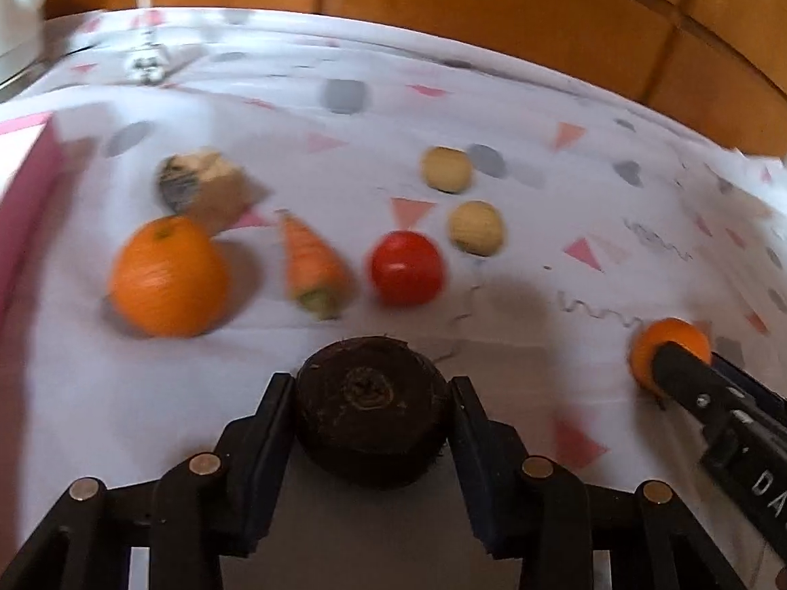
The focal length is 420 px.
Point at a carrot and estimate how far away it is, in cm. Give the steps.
Position in the image: (318, 278)
Opposite edges: (287, 266), (341, 260)
Size in pixels = sqrt((341 - 287)^2 + (266 - 260)^2) = 54 px
Real size ≈ 2.0 cm
Distance from the camera = focal length * real size / size in pixels = 420 * 2.0 / 54 = 15.6 cm
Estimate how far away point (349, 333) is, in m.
0.149
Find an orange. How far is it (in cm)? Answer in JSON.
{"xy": [170, 278], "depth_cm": 11.5}
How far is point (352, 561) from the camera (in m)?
0.094
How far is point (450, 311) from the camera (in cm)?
16.7
